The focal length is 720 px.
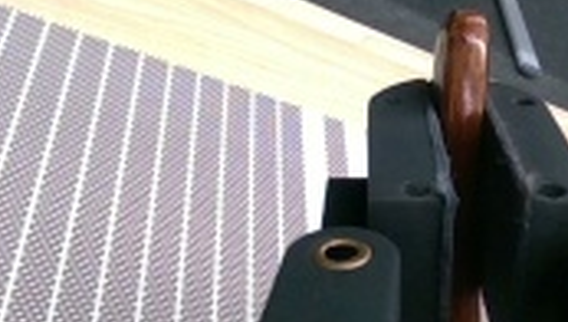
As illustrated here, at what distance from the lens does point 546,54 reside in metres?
2.072

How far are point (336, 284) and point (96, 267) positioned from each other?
7.53 inches

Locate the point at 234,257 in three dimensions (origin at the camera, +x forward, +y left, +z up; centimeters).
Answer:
(27.1, 1.7, -3.5)

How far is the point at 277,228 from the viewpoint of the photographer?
288 millimetres

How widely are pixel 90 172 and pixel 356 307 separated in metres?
0.216

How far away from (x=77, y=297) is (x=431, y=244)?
0.179 m

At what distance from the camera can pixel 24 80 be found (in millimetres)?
278

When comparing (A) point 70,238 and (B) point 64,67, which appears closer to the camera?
(A) point 70,238

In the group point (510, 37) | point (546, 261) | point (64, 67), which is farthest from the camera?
point (510, 37)

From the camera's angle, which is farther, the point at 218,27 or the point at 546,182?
the point at 218,27

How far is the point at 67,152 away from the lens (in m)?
0.267

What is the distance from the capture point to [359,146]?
341mm

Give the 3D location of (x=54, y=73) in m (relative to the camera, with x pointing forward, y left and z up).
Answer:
(0.287, 0.087, 0.034)

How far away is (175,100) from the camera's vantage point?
307 millimetres

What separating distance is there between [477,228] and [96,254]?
178 millimetres

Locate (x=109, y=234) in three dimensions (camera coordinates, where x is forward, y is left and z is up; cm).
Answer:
(25.5, 5.7, -2.4)

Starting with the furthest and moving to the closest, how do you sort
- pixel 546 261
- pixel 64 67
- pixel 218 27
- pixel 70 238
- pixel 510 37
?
1. pixel 510 37
2. pixel 218 27
3. pixel 64 67
4. pixel 70 238
5. pixel 546 261

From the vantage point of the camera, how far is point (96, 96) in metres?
0.289

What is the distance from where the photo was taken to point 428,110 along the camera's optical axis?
101 mm

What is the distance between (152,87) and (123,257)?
83 mm

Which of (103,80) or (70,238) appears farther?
(103,80)

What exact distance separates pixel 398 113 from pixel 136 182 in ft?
0.616

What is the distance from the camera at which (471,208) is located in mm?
95
